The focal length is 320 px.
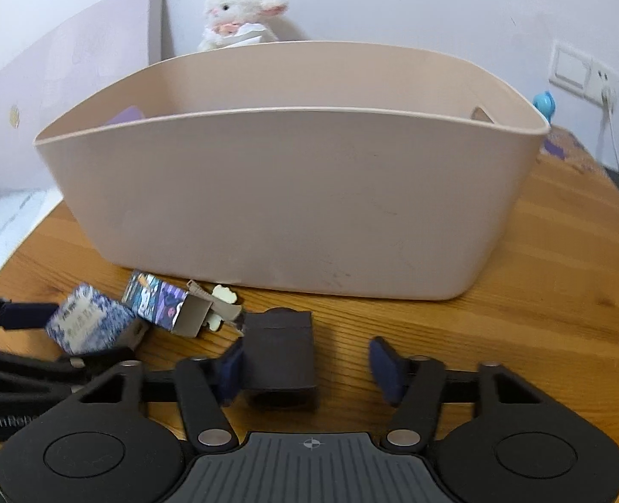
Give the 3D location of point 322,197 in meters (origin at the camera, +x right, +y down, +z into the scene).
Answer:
(0.005, -0.021, 0.126)

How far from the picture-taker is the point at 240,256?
16.3 cm

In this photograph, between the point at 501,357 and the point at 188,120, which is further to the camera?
the point at 501,357

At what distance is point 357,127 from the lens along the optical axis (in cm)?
10.0

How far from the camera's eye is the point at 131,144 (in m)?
0.114

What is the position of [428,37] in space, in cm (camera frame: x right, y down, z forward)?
(20.7, -38.1, 44.5)

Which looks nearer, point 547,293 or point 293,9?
point 547,293

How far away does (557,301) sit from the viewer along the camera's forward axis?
17.5cm

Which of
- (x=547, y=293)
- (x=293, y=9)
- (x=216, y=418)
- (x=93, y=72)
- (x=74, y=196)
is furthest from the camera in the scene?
(x=93, y=72)

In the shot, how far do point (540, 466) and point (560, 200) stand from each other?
1.104 feet

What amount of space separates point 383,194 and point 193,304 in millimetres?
111

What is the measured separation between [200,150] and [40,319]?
0.169 meters

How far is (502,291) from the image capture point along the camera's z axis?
0.184 m

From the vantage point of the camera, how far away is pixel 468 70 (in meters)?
0.204

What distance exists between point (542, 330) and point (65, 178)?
0.301 meters

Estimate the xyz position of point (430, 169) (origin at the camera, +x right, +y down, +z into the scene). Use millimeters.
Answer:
(44, -30, 109)

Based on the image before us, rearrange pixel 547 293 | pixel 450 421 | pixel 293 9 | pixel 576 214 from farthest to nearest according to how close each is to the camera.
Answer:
pixel 293 9 → pixel 576 214 → pixel 547 293 → pixel 450 421

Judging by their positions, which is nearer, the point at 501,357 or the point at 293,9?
the point at 501,357

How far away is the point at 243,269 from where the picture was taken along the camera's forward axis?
0.172 metres

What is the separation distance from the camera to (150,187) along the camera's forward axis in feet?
0.436

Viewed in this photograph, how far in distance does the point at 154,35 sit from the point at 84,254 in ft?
1.807

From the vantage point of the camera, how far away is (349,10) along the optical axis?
17.72 inches

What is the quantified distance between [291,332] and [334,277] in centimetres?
4.9
